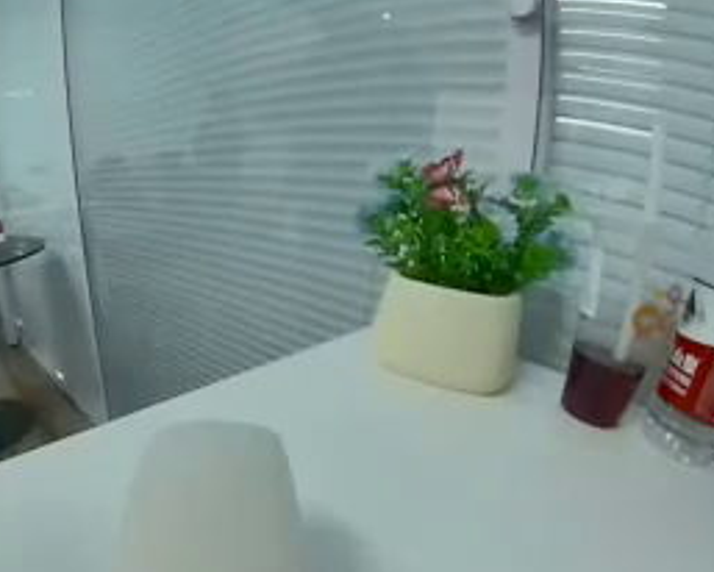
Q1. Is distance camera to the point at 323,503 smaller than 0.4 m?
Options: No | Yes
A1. Yes

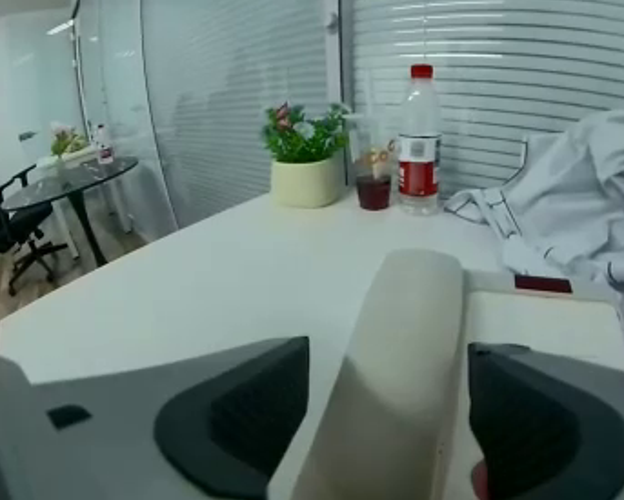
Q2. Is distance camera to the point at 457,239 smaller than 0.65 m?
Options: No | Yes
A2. Yes

